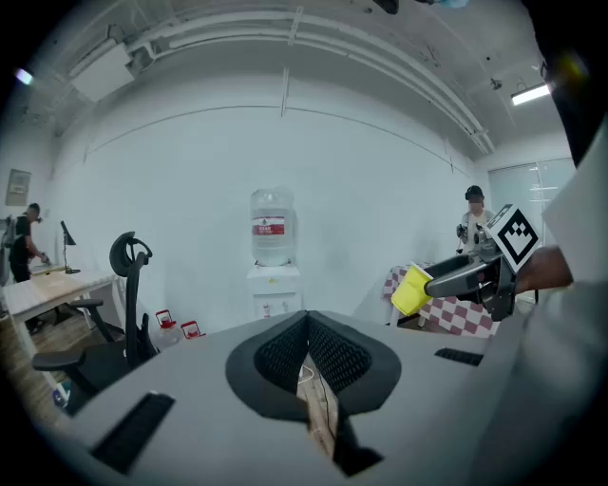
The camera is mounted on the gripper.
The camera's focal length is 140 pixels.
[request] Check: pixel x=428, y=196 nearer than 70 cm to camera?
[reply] Nope.
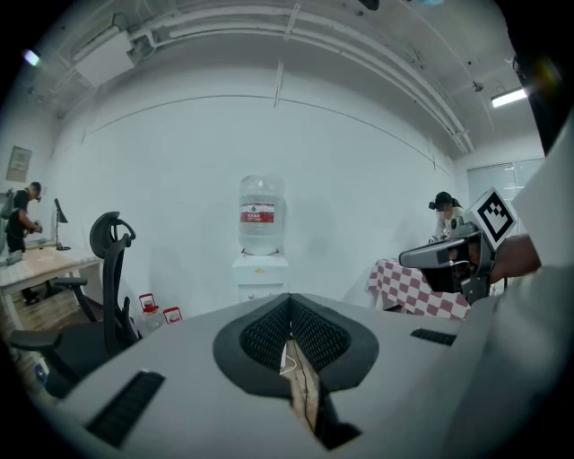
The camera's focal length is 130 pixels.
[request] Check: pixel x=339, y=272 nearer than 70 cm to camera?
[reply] Nope.
